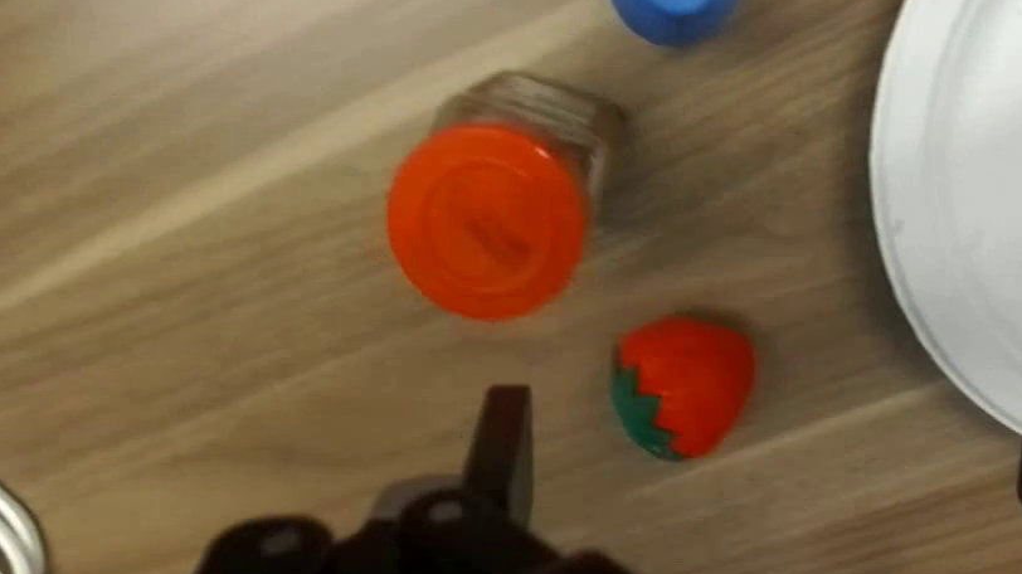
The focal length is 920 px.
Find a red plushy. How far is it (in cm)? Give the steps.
Position in the image: (690, 387)
Edge pixels: (682, 315), (682, 460)
Apparent size = 460 − 315 = 145 px
Physical size ≈ 4.6 cm
Distance from the camera = focal length × physical size / apparent size = 920 × 4.6 / 145 = 29.2 cm
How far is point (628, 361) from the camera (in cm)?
29.1
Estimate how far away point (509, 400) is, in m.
0.150
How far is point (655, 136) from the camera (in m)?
0.299
